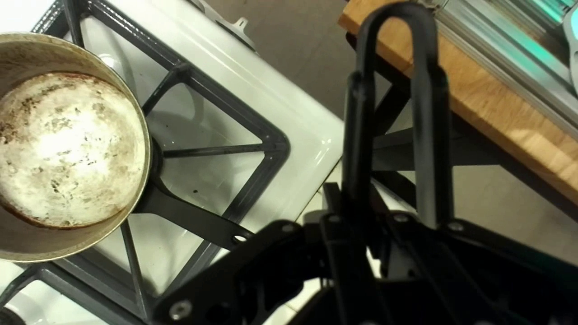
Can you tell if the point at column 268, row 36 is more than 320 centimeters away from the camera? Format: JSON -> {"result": false}
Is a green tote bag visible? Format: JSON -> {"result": false}
